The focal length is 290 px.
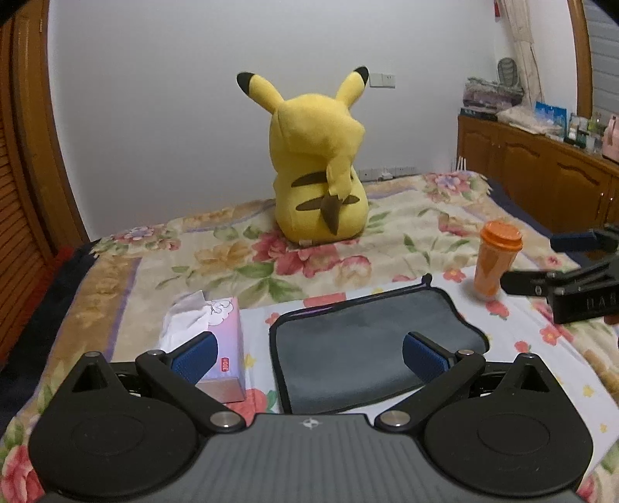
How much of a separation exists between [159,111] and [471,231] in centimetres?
154.4

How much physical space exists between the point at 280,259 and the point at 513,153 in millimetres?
1459

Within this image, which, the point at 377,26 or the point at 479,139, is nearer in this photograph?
the point at 377,26

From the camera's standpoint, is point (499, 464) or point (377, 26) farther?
point (377, 26)

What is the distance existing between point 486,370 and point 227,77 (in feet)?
5.302

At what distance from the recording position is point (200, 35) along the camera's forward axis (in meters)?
1.041

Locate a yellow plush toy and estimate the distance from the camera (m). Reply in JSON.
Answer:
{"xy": [320, 181], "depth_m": 0.626}

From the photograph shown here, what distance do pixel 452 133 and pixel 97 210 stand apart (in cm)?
238.1

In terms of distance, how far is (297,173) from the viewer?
25.29 inches

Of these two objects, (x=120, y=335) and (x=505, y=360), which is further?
(x=120, y=335)

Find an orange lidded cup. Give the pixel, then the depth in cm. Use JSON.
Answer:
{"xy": [496, 259], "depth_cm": 40.6}

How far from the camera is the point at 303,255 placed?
64.7 centimetres

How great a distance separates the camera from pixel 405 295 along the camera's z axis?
478mm

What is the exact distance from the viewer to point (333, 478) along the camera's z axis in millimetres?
42

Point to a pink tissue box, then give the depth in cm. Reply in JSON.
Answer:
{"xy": [229, 343], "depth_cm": 34.6}

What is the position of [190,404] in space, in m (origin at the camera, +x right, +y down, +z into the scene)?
(-0.032, 0.036, 0.064)

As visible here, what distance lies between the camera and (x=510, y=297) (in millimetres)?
456

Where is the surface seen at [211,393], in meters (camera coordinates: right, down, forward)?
(-0.125, 0.154, 0.314)

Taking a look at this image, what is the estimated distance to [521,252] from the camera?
0.612m

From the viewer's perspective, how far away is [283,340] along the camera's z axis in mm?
411
